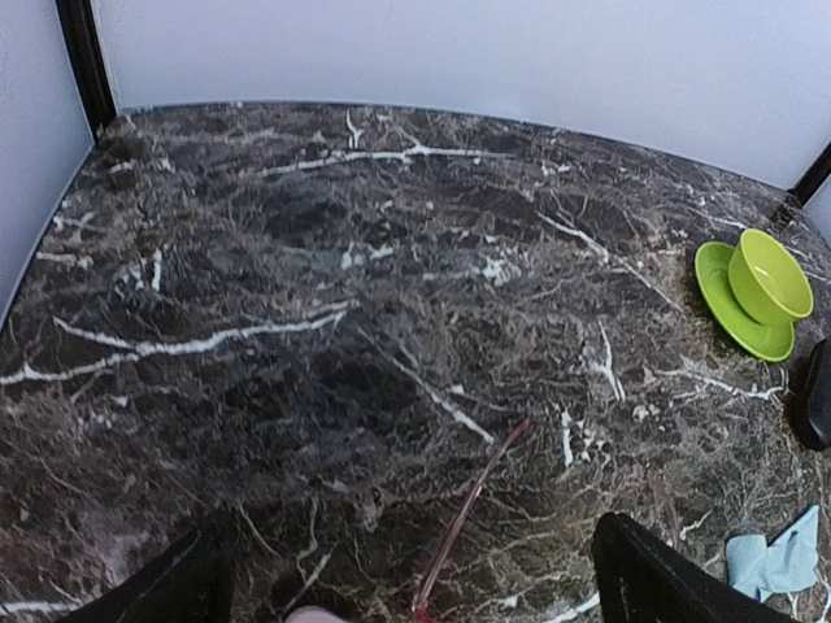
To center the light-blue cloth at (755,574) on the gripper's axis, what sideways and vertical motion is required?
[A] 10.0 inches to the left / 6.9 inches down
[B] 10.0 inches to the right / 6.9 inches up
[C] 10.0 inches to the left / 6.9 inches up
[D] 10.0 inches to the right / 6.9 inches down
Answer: D
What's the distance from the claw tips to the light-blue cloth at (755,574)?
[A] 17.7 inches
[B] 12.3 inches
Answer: B
